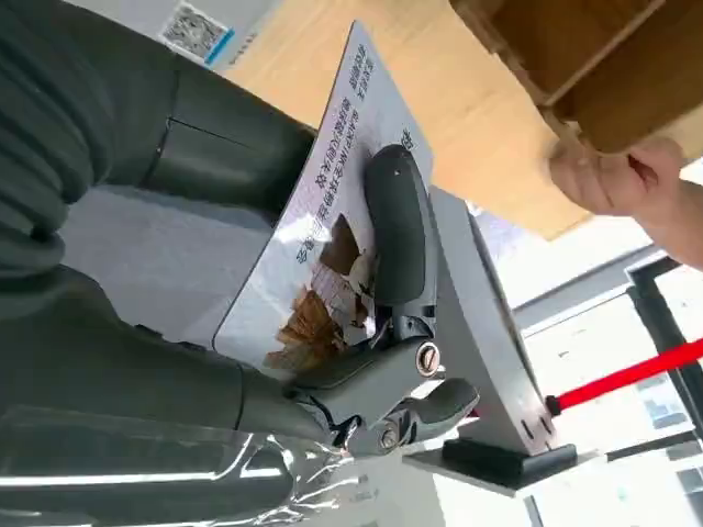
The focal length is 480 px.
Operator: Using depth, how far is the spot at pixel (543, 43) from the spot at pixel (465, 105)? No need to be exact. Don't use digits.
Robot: Seventeen centimetres.
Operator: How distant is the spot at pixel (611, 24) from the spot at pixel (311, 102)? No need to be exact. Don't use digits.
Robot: Nineteen centimetres.
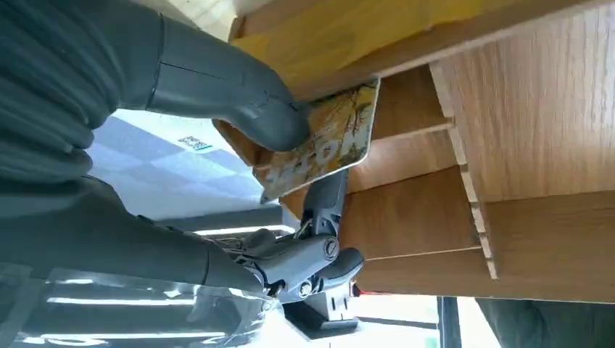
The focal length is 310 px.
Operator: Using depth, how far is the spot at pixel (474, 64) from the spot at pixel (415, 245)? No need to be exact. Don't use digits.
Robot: Eleven centimetres.
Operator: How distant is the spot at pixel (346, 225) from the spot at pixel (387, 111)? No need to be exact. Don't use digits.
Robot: Twelve centimetres.
